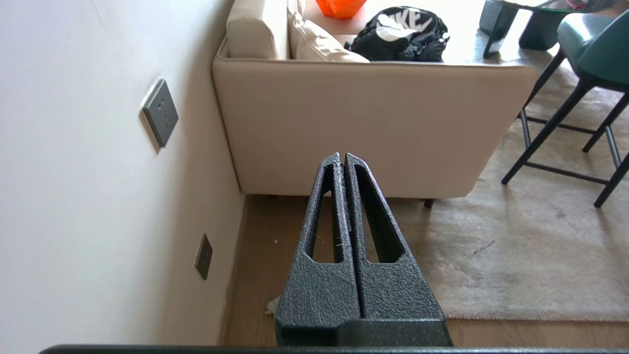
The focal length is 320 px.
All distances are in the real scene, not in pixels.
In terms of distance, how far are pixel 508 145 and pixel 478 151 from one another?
2.424ft

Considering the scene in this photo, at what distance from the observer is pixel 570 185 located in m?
1.417

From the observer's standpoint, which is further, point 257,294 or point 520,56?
point 520,56

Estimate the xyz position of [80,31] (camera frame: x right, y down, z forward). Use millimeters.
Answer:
(-254, -167, 352)

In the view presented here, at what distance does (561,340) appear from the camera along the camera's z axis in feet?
3.312

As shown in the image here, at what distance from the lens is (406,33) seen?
1208 mm

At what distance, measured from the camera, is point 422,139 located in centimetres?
96.1

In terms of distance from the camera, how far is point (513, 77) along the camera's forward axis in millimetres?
802

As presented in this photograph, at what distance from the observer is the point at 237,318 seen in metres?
1.042

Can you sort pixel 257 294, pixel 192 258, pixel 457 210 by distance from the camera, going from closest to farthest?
pixel 192 258, pixel 257 294, pixel 457 210

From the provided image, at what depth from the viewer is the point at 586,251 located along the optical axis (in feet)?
3.962

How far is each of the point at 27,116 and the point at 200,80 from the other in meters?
0.472

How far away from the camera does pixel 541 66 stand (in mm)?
2145

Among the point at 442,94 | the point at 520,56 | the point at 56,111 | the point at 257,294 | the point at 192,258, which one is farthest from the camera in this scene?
the point at 520,56

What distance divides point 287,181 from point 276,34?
1.550 feet

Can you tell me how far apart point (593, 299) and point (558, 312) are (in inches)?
6.05

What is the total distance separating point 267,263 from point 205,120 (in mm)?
598

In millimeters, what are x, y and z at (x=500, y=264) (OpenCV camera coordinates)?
(686, 297, 1168)

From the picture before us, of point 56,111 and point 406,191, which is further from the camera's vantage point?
point 406,191

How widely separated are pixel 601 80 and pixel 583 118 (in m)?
0.892

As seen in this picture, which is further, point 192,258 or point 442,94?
point 442,94

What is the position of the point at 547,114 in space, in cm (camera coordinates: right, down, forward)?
(128.3, -37.4, 173.9)

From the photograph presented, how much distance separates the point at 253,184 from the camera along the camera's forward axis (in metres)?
1.123
